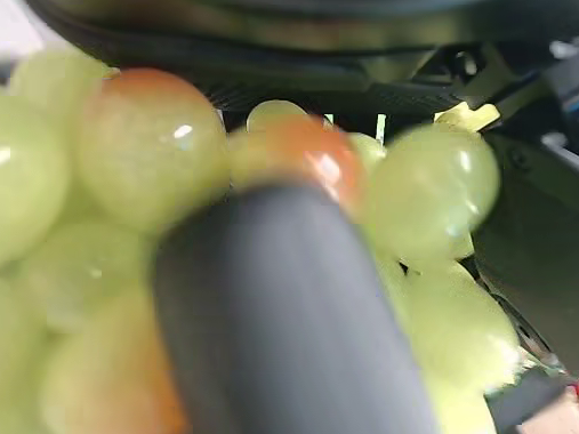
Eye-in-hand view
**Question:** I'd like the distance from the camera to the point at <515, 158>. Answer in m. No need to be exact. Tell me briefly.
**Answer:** I'd estimate 0.05m.

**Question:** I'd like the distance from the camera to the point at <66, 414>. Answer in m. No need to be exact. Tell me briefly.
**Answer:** I'd estimate 0.06m.

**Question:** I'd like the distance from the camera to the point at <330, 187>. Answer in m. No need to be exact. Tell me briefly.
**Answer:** I'd estimate 0.06m.

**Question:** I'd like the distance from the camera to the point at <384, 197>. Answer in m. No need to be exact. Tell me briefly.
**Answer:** I'd estimate 0.07m.

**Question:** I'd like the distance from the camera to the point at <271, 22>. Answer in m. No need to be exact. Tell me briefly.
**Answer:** I'd estimate 0.05m.

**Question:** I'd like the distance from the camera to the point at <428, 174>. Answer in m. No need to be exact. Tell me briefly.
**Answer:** I'd estimate 0.06m.

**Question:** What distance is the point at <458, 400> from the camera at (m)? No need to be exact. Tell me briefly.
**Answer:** Maybe 0.07m.

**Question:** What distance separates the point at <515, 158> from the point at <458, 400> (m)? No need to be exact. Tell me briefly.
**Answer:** That's roughly 0.05m.

